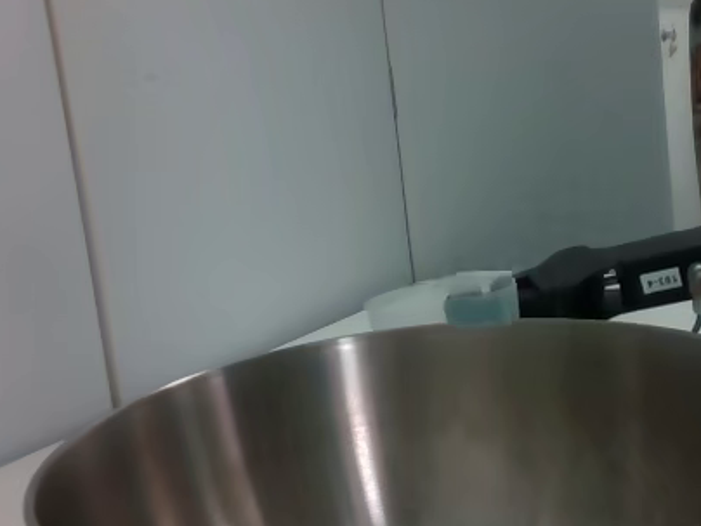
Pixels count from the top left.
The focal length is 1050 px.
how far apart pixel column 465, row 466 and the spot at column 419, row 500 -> Around 2.2 centimetres
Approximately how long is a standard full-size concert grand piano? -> A concert grand piano is typically about 2.7 metres (9 feet) long.
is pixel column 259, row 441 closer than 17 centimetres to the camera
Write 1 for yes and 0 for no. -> 0
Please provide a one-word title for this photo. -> Metalware
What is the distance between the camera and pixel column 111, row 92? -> Around 69.0 centimetres
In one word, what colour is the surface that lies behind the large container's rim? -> White
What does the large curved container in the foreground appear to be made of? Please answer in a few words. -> Brushed stainless steel
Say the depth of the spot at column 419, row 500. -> Around 39.8 centimetres
